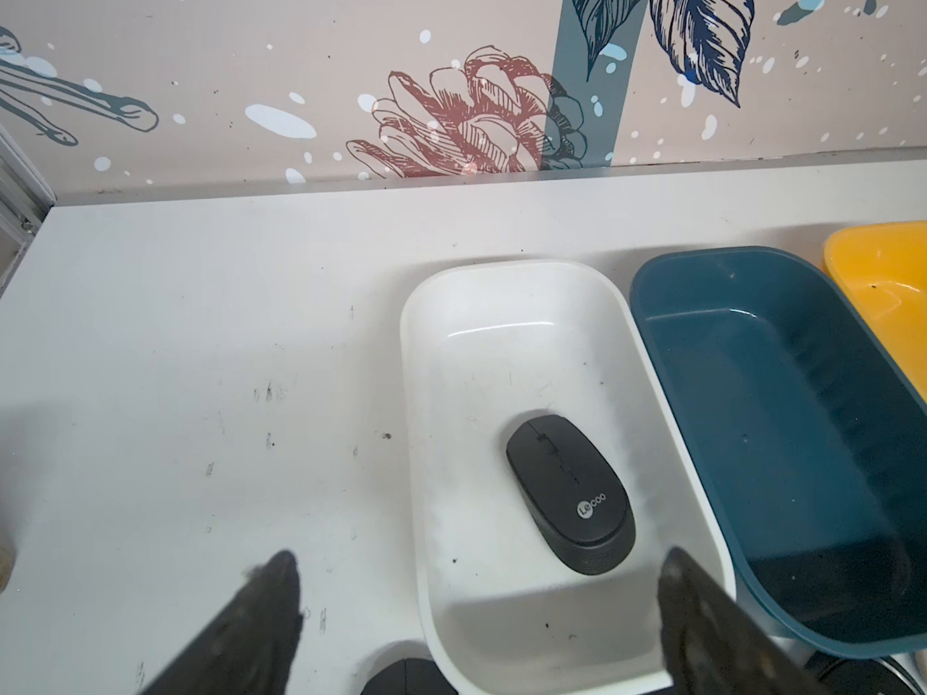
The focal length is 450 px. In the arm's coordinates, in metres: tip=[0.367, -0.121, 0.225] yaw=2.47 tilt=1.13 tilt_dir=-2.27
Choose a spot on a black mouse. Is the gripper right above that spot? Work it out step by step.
Black mouse: pixel (571, 487)
Where the gripper would land: (456, 645)
Gap right in the image: about 0.069 m
Gap up in the image: about 0.074 m
Image right, in the arm's axes = (cos(yaw), sin(yaw)) = (cos(2.47), sin(2.47)) = (-0.783, 0.622)
Image up, in the arm's axes = (-sin(yaw), cos(yaw)) = (-0.622, -0.783)
Move = gap right * image right + gap up * image up = 0.069 * (-0.783, 0.622) + 0.074 * (-0.622, -0.783) = (-0.100, -0.015) m
New position = tip + move = (0.367, -0.121) + (-0.100, -0.015) = (0.267, -0.136) m
Length of the move = sqrt((-0.100)^2 + (-0.015)^2) = 0.101 m
Lined up (within 0.02 m)? 0.101 >= 0.02, so no
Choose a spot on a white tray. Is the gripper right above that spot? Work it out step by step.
White tray: pixel (517, 334)
Where the gripper would land: (456, 645)
Gap right in the image: about 0.045 m
Gap up in the image: about 0.201 m
Image right, in the arm's axes = (cos(yaw), sin(yaw)) = (cos(2.47), sin(2.47)) = (-0.783, 0.622)
Image up, in the arm's axes = (-sin(yaw), cos(yaw)) = (-0.622, -0.783)
Move = gap right * image right + gap up * image up = 0.045 * (-0.783, 0.622) + 0.201 * (-0.622, -0.783) = (-0.160, -0.129) m
New position = tip + move = (0.367, -0.121) + (-0.160, -0.129) = (0.207, -0.250) m
Length of the move = sqrt((-0.160)^2 + (-0.129)^2) = 0.206 m
Lined up (within 0.02 m)? 0.206 >= 0.02, so no
